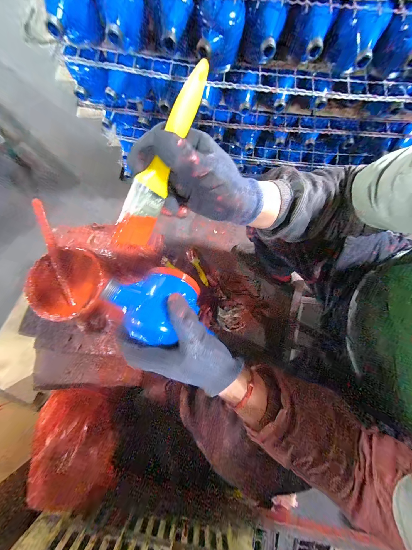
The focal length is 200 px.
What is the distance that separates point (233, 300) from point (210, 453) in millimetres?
519

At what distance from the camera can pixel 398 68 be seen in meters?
0.38

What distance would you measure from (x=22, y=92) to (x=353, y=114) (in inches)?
53.61

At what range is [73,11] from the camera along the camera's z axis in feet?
1.11

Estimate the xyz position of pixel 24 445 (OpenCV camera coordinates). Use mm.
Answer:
(-563, 527, 607)

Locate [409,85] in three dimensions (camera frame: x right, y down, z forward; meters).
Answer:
(0.407, -0.378, 0.392)

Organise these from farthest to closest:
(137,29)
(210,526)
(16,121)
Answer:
(16,121) > (210,526) > (137,29)

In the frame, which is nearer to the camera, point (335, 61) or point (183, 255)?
point (335, 61)

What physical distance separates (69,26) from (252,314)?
32.51 inches

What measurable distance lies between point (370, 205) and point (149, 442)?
0.82m

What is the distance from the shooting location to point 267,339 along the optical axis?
70.9 cm

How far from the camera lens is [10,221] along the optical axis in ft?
2.81

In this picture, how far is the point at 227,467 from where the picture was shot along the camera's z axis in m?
0.64

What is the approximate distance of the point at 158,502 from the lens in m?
0.49

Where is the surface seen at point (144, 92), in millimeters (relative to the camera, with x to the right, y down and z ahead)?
(-145, -426, 460)

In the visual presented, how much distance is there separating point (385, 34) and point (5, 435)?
1348 mm

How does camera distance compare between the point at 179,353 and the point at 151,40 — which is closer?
the point at 179,353

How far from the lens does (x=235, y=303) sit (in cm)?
75.4

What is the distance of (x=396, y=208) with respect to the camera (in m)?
0.24

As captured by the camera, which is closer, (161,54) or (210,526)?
(161,54)

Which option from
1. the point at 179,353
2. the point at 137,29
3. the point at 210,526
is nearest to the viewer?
the point at 179,353

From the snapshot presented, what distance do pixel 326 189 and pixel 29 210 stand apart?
1.17 meters

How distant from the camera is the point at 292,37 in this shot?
367 millimetres
